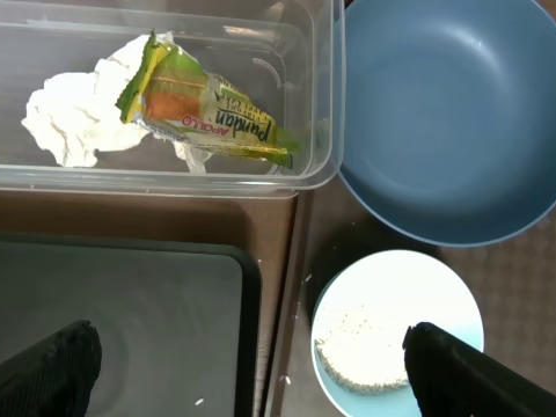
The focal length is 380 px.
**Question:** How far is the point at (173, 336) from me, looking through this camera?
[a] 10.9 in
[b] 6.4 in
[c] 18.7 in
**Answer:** a

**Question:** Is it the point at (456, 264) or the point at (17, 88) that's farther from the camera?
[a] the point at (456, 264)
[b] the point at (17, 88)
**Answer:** a

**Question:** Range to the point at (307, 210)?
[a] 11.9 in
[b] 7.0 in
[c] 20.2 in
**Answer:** a

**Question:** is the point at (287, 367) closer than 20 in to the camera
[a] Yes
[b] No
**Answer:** a

